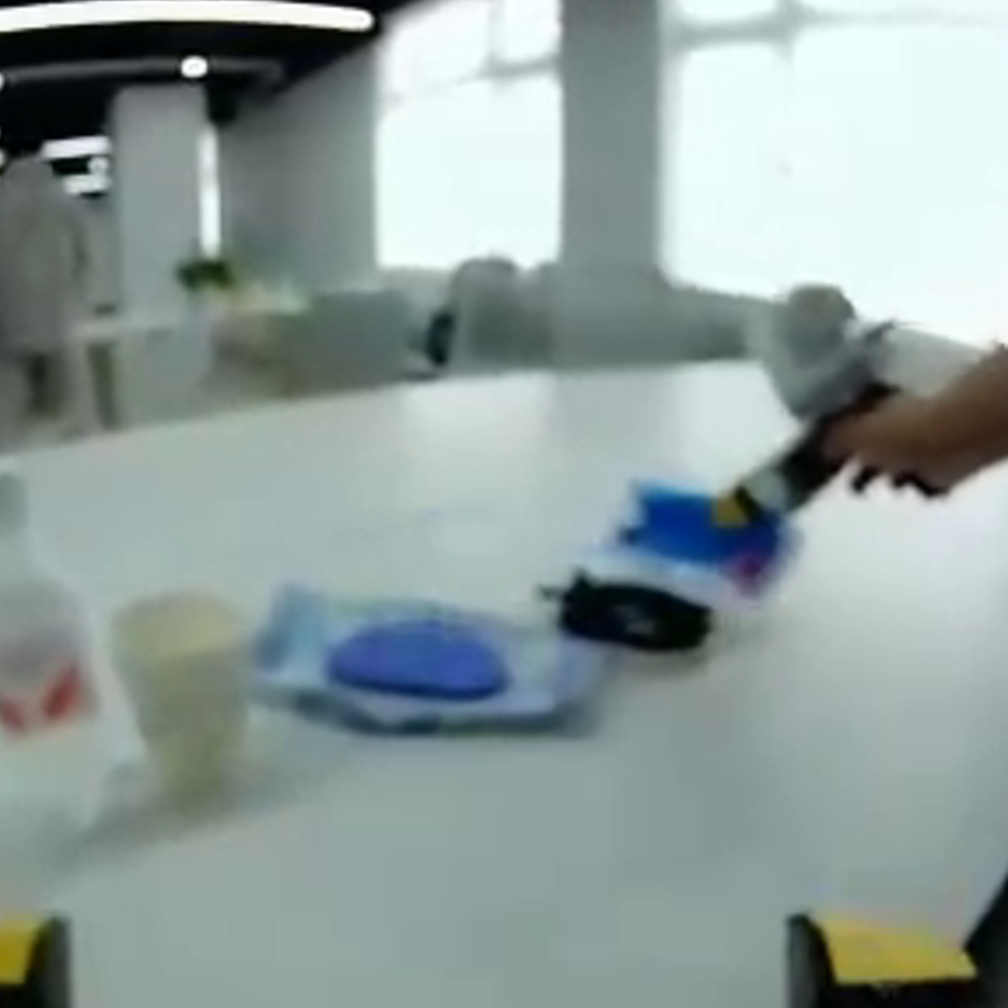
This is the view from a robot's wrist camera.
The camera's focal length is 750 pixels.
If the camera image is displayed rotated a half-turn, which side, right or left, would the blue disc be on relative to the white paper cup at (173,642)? Left.
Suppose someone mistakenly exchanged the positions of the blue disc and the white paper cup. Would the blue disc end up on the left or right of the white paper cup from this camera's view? Left.
